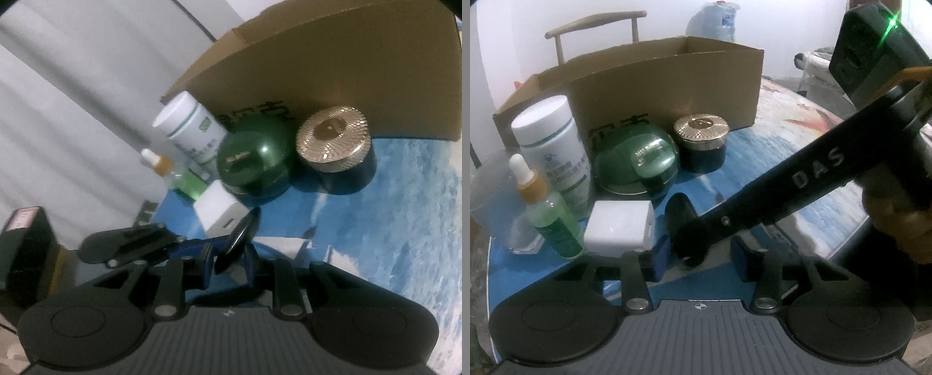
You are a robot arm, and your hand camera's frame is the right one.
From this vantage point, how far off is the white charger cube at pixel 622,227, in metres?
0.151 m
quick check: the white pill bottle at pixel 554,149 or the wooden chair at pixel 593,23 closer to cam?
the white pill bottle
So how far away from us is the green domed jar at pixel 637,162 in this picture, in metres?
0.166 m
Does the point at 633,208 lie beyond 0.09 m of the camera?
yes
Say the depth of the open cardboard box at pixel 648,84. In metres, please.
0.192 m
Compared with the point at 544,175, is the gold-lidded dark jar at pixel 701,141 farther from the camera?
yes
What's the depth of the disc at pixel 679,215 in this frame, in metres?
0.155 m
